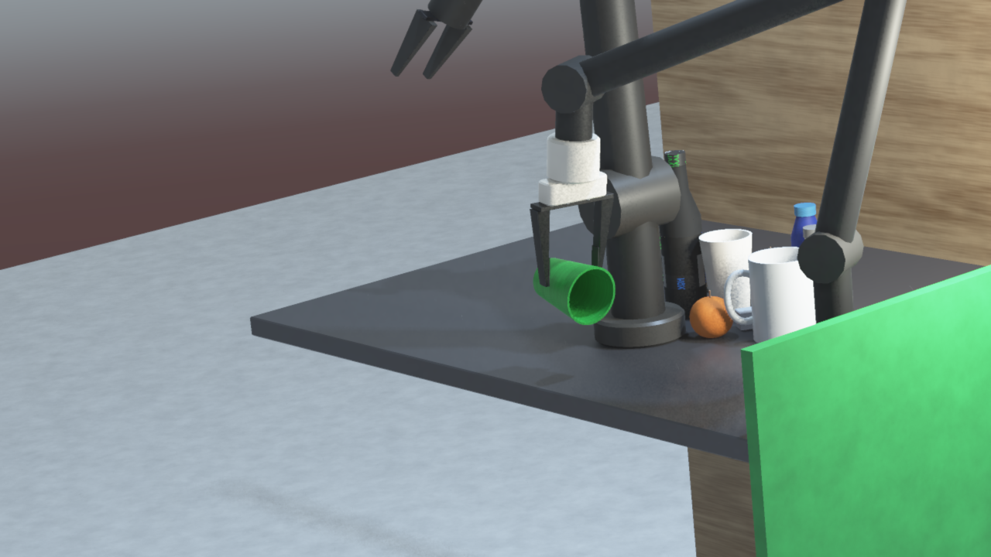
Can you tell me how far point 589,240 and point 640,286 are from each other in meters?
0.65

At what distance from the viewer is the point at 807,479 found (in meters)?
3.31

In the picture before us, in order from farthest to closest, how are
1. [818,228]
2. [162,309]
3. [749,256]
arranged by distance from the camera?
[162,309]
[749,256]
[818,228]

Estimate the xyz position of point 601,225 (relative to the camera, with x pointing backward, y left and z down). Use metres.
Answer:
(-3.586, -0.139, -0.070)

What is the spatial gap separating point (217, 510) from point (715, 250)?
2315 mm

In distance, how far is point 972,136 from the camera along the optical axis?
13.290ft

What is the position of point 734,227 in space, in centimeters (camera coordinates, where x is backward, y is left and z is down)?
(-435.0, -38.1, -8.2)

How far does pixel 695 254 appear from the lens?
3.83 metres

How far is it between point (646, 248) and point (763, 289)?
173mm

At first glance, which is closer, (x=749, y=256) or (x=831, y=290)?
(x=831, y=290)

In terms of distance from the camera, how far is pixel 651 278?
3721 millimetres

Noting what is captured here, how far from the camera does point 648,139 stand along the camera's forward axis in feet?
12.13

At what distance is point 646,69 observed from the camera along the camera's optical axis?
11.277ft

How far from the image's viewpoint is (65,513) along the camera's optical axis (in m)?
5.93

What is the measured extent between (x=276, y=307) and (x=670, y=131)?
3.10 metres

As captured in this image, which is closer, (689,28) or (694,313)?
(689,28)

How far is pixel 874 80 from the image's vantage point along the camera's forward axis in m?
3.31
